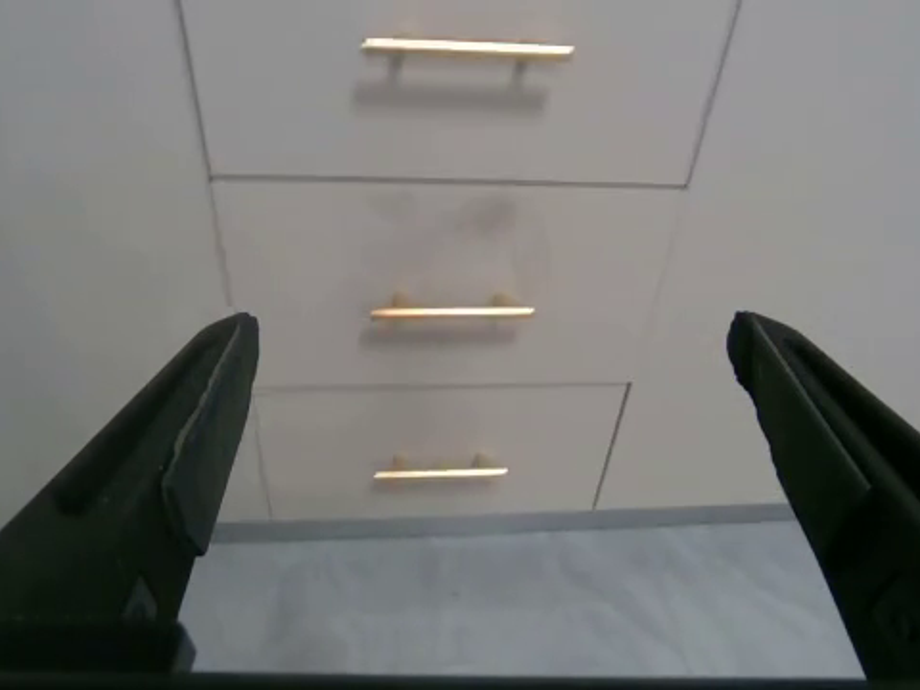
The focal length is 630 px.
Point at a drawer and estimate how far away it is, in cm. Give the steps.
Position in the image: (315, 108)
Edges: (198, 92), (710, 92)
Size in the image = 710 - 198 = 512 px
True size ≈ 40.2 cm
Distance from the camera = focal length * true size / size in the image = 630 * 40.2 / 512 = 49.5 cm
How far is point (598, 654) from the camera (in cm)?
69.3
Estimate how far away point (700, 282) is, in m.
0.63
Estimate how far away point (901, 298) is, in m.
0.67
